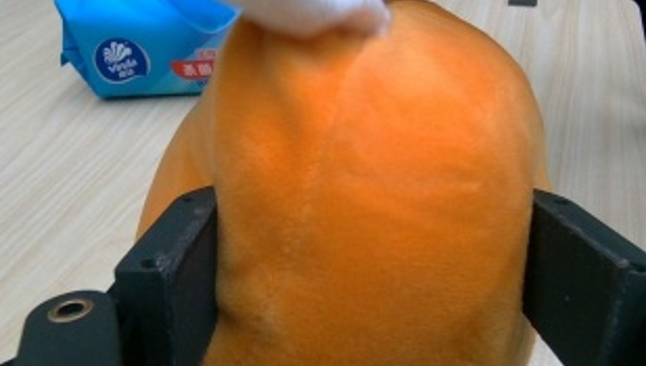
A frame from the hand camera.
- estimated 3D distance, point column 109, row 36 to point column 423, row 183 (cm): 25.8
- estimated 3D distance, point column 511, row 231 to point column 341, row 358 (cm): 3.7
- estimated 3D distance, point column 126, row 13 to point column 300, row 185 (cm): 24.1
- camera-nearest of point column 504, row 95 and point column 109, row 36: point column 504, row 95
